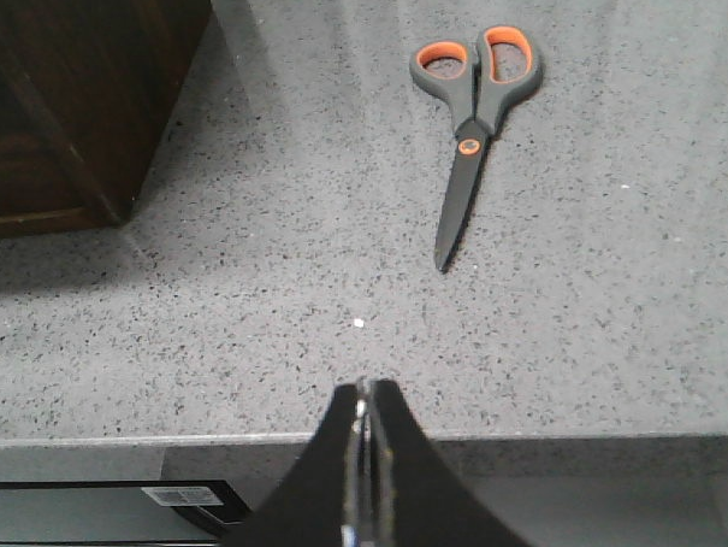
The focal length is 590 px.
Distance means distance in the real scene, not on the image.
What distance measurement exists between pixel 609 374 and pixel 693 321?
42mm

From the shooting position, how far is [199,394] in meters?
0.253

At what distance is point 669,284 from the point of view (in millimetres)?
248

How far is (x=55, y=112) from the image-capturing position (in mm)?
276

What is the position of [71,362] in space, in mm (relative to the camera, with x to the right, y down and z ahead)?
(-136, 41, 276)

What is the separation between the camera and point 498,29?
0.381m

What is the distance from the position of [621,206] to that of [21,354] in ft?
0.963

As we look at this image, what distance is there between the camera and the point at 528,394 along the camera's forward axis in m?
0.227

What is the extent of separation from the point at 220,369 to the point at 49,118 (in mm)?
141

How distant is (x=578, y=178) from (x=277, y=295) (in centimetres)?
16.0

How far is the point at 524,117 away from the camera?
335 mm

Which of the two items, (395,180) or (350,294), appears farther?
(395,180)

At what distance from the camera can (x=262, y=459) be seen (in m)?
0.246

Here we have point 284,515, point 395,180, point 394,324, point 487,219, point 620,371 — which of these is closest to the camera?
point 284,515

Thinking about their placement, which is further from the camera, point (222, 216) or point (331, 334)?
point (222, 216)

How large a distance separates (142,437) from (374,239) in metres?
0.137

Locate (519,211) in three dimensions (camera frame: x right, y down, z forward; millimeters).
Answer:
(76, -30, 289)

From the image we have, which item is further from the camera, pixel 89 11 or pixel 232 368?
pixel 89 11

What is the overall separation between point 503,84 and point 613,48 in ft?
0.269

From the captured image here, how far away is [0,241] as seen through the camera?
1.114ft

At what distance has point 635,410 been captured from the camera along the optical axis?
0.216 metres

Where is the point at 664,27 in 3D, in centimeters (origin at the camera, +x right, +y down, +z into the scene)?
(18.7, -15.3, 36.7)

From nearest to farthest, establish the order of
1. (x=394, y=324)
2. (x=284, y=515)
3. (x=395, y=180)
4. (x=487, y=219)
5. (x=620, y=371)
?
(x=284, y=515)
(x=620, y=371)
(x=394, y=324)
(x=487, y=219)
(x=395, y=180)
